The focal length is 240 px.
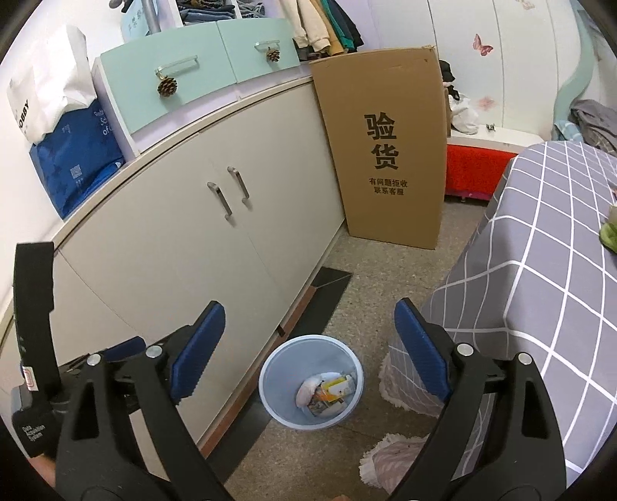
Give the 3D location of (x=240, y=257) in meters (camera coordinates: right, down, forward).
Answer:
(-0.189, 0.054, 0.628)

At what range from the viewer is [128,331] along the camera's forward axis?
0.356 m

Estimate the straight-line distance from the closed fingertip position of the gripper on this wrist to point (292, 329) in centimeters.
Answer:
82.9

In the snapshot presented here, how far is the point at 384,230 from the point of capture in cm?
105.3

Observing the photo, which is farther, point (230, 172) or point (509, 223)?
point (230, 172)

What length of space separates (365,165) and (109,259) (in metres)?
0.874

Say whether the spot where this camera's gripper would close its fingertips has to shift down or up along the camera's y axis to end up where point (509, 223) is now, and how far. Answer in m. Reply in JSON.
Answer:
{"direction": "up", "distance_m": 0.045}

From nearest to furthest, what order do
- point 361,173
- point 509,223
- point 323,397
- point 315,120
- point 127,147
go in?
point 509,223, point 127,147, point 323,397, point 315,120, point 361,173

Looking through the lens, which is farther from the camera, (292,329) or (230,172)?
(292,329)

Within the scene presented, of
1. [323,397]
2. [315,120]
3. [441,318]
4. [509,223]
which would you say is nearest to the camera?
[509,223]

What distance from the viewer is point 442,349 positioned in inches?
2.73

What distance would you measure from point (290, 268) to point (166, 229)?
49.1cm

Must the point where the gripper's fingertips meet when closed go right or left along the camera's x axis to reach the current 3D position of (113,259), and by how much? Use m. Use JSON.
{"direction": "left", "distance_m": 0.366}

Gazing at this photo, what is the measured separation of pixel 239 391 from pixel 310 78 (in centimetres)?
116.3

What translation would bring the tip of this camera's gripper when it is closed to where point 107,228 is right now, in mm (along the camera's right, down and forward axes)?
(-366, -53, 182)

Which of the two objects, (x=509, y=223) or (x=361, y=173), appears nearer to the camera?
(x=509, y=223)

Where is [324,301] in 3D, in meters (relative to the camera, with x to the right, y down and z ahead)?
(0.062, 0.261, 0.949)

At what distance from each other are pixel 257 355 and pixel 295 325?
0.208 meters

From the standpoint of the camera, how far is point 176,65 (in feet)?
1.366

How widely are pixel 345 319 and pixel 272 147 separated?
2.164 ft

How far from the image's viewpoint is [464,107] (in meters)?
0.871

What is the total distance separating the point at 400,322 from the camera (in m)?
0.101

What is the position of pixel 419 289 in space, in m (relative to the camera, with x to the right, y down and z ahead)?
(0.439, 0.206, 0.863)

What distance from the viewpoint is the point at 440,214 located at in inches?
34.08

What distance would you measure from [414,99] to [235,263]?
739 millimetres

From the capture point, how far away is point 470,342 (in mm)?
111

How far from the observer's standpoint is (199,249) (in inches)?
20.04
